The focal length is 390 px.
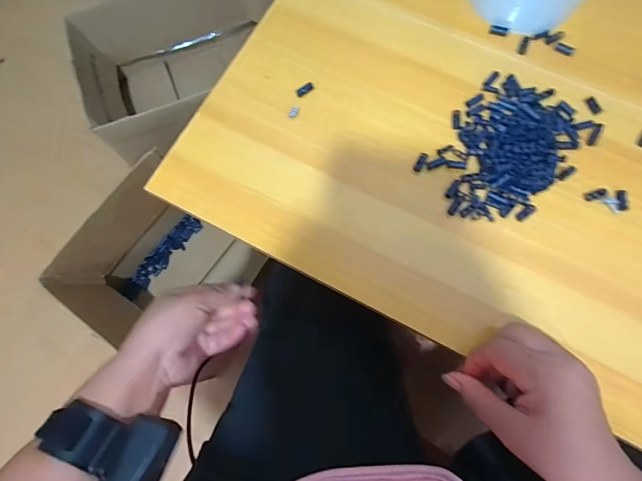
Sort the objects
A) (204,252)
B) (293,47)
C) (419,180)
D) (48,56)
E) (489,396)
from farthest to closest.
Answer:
1. (48,56)
2. (204,252)
3. (293,47)
4. (419,180)
5. (489,396)

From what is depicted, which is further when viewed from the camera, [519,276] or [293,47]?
[293,47]

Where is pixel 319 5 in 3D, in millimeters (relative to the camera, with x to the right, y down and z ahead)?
(-2, -264, 441)

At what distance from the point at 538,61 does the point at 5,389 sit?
133.3 cm

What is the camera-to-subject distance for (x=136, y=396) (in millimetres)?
307

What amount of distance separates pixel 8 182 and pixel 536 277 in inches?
48.96

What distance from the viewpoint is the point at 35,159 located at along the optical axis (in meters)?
1.065

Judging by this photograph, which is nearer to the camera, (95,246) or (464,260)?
(464,260)

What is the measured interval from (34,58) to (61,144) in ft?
0.712

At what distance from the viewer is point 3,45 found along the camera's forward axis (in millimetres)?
1010

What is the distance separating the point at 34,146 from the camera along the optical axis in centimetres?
105.6

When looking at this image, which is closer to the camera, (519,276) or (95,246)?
(519,276)

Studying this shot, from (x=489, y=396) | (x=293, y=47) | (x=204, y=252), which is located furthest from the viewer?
(x=204, y=252)

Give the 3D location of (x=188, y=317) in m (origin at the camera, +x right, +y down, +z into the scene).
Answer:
(-0.116, 0.068, 0.344)

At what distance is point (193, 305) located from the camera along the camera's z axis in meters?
0.354

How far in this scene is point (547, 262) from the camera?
0.348 m

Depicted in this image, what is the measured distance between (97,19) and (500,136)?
978mm

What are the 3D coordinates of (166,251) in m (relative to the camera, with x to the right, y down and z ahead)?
(-0.339, 0.023, 0.861)

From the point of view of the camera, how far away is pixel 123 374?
306mm

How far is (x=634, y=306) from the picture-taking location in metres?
0.341

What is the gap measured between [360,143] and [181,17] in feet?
2.876

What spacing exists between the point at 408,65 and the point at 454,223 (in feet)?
0.595

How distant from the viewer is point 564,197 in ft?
1.183
